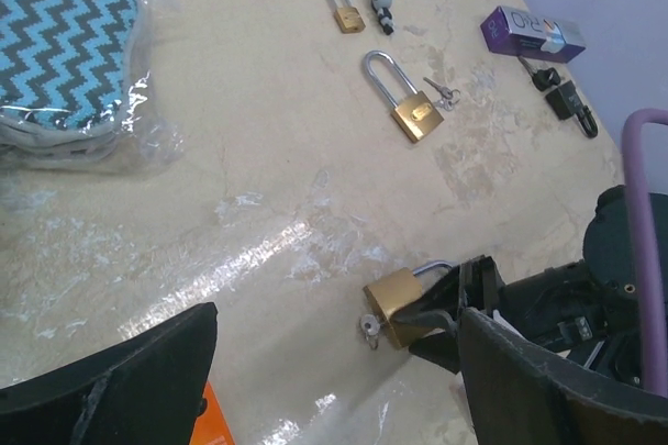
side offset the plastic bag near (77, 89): left: 7.0 inches
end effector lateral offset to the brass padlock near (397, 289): right: 1.8 inches
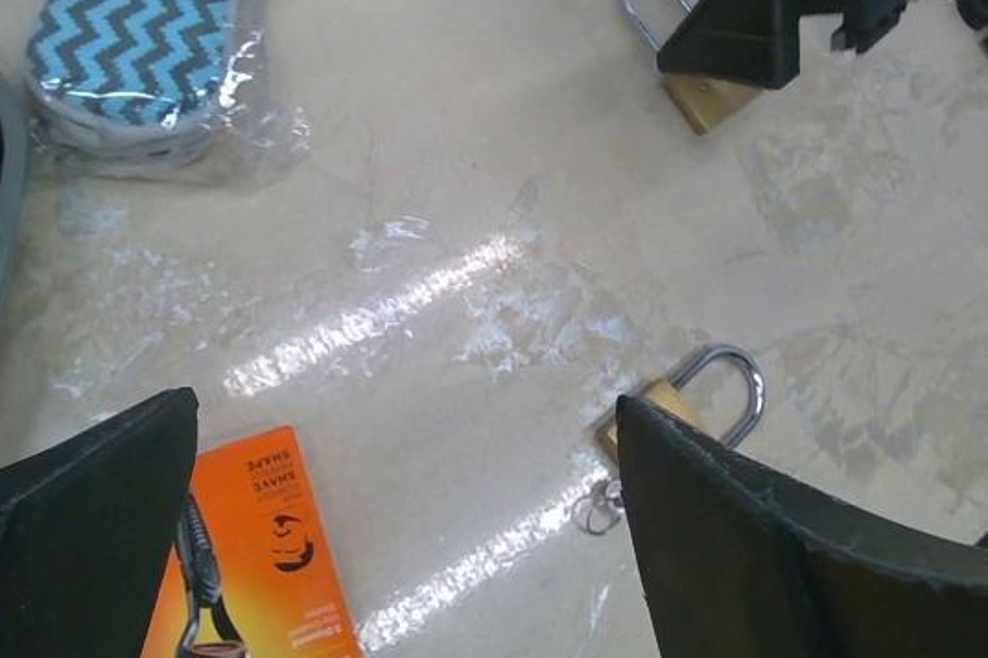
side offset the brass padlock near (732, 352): right: 7.2 inches
